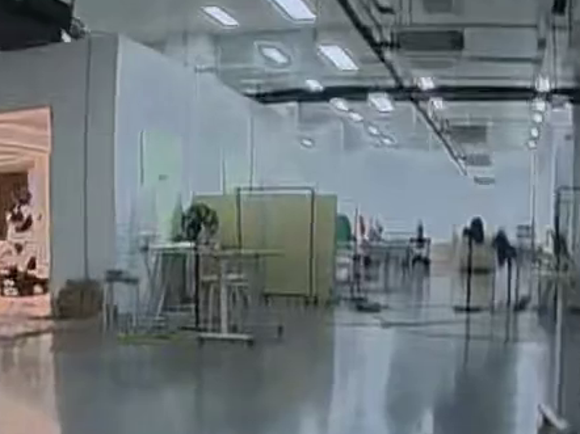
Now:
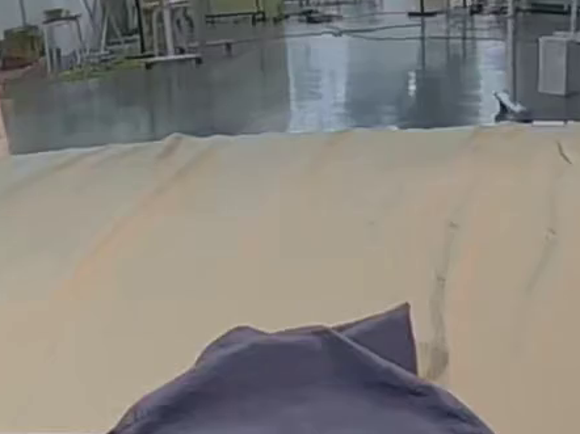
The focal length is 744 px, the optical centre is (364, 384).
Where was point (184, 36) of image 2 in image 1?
[238, 314]
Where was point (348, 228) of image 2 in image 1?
out of view
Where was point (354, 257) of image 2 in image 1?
out of view
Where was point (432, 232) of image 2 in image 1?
out of view
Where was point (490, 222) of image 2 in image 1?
out of view
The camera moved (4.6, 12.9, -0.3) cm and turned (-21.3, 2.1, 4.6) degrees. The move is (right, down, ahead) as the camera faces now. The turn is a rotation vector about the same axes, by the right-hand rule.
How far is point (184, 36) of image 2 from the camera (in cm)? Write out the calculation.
In image 1: (238, 314)
Lens distortion: too large to triangulate
Depth by eye ≈ 576.2 cm
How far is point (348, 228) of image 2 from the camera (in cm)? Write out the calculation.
In image 1: out of view, so can't triangulate
Depth by eye ≈ 73.6 cm
